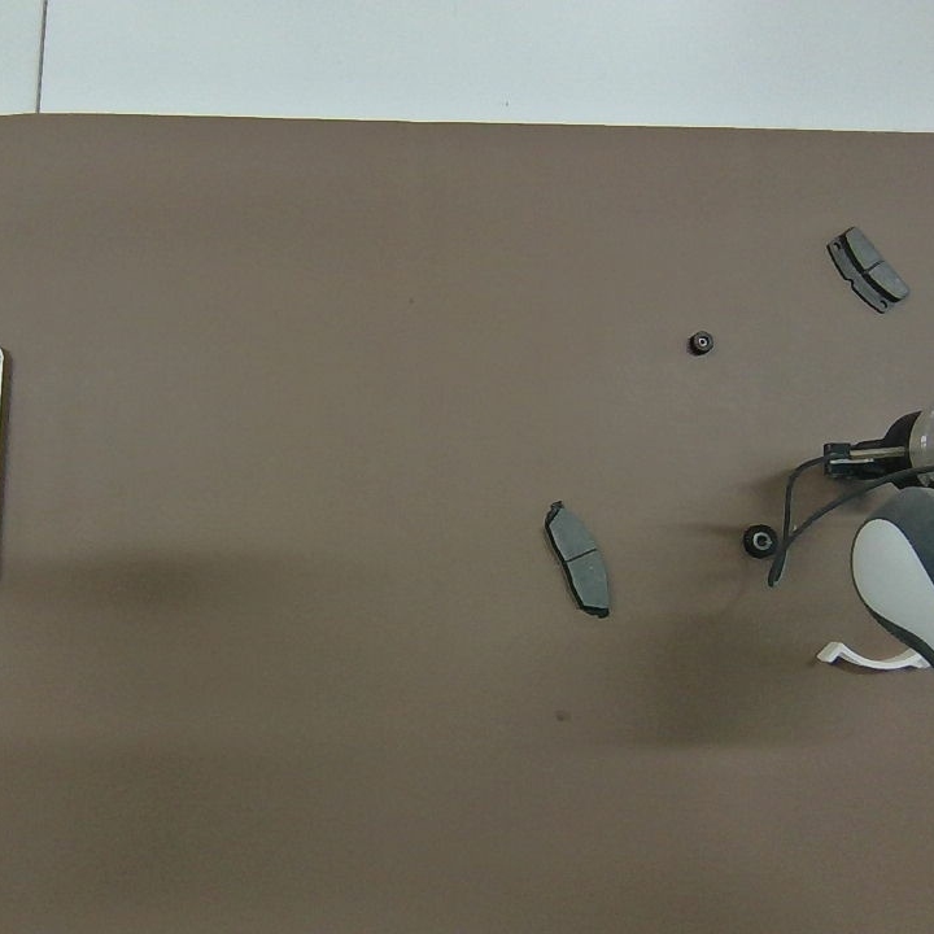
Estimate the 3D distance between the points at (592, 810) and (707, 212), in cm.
61.1
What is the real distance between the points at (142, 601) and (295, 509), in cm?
17.1
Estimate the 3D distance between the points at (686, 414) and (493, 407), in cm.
19.4
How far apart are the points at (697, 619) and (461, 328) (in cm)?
36.8
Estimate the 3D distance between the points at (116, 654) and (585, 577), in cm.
45.7
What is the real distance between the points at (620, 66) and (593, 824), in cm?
77.2
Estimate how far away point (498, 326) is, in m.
0.897
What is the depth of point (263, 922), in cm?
82.1
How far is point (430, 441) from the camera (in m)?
0.886
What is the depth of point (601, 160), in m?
0.927
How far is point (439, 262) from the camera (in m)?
0.903
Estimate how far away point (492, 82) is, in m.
0.939
